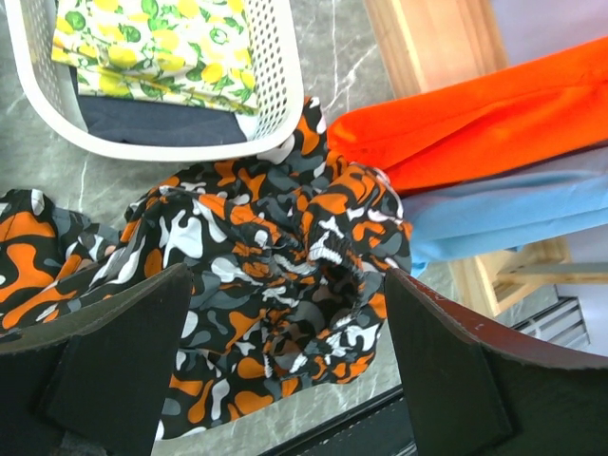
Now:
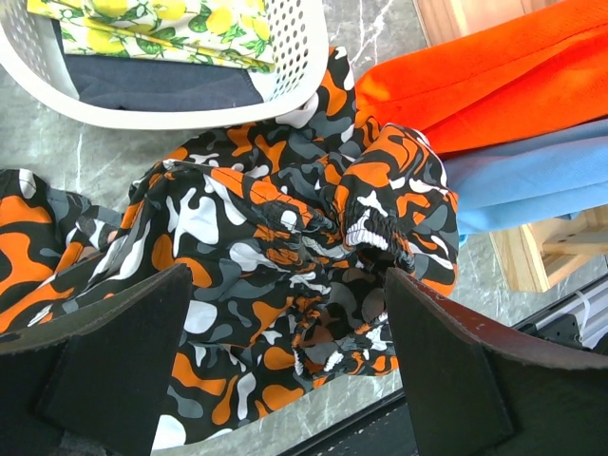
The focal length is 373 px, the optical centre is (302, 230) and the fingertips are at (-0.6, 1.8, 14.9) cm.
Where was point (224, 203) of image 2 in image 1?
[208, 223]
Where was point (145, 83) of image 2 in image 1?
[146, 120]
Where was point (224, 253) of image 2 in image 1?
[207, 266]
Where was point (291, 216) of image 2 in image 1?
[263, 234]
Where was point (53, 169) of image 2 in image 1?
[59, 191]
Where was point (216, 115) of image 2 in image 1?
[205, 150]
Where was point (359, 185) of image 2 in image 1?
[321, 212]
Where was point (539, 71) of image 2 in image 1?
[473, 127]
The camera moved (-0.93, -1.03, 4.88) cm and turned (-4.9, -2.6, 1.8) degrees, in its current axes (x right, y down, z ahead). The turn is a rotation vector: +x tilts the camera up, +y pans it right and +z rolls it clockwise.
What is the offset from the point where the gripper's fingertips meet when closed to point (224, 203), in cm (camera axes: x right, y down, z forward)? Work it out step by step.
In image 1: (208, 223)
Lens distortion: small
Without the rotation = (208, 223) rotated by (4.9, 2.6, -1.8) degrees = (225, 194)
Shift in y = 194 − 203 = -9 px, too small to triangulate
Depth by eye ≈ 22.7 cm
Right of the camera = (x − centre x) × depth ÷ focal length = (224 − 302) × 22.7 ÷ 373 = -4.7 cm
Down from the camera = (y − centre y) × depth ÷ focal length = (203 − 230) × 22.7 ÷ 373 = -1.6 cm
Offset = (right, down, depth) − fingertips = (-4.7, -1.6, 22.7) − (-0.6, 1.8, 14.9) = (-4.1, -3.4, 7.8) cm
Is that point where the fingertips would close? no
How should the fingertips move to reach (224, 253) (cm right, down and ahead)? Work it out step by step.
In image 1: (207, 266)
Lens distortion: small
Without the rotation = (207, 266) rotated by (4.9, 2.6, -1.8) degrees = (226, 236)
Shift in y = 236 − 253 = -17 px
Pixels from centre = 236 − 230 = 6 px
Depth = (focal length × move down − pixels from centre × move ahead) ÷ shift = (373 × (-1.03) − 6 × 4.88) ÷ (-17) = (-384.19 − 29.28) ÷ (-17) = -413.47 ÷ (-17) = 24.3 cm
Right of the camera = (x − centre x) × depth ÷ focal length = (224 − 302) × 24.3 ÷ 373 = -5.1 cm
Down from the camera = (y − centre y) × depth ÷ focal length = (253 − 230) × 24.3 ÷ 373 = 1.5 cm
Offset = (right, down, depth) − fingertips = (-5.1, 1.5, 24.3) − (-0.6, 1.8, 14.9) = (-4.5, -0.3, 9.4) cm
Is that point where the fingertips would close? no
